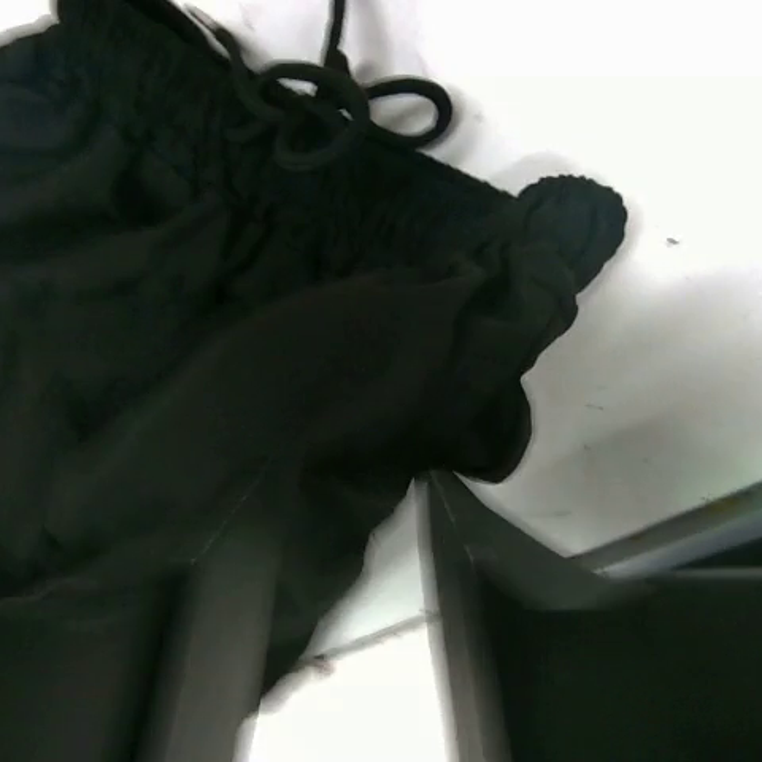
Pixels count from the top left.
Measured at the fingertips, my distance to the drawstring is 13 centimetres.
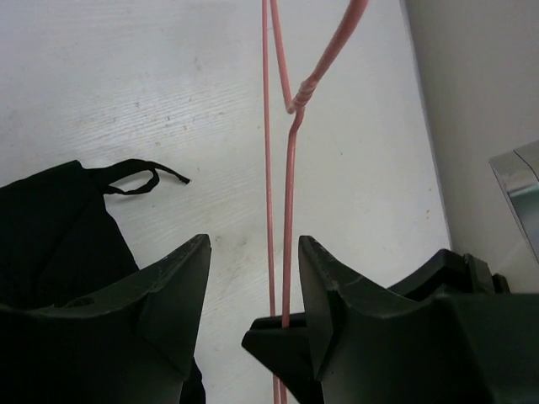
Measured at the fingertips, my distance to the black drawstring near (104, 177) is 18 centimetres.
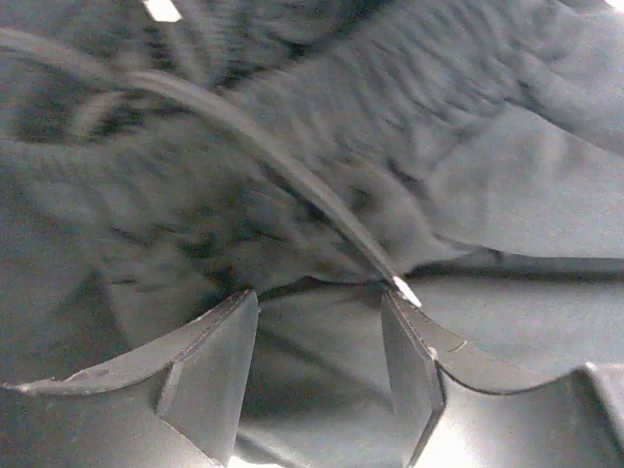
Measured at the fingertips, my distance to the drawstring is 11 centimetres.
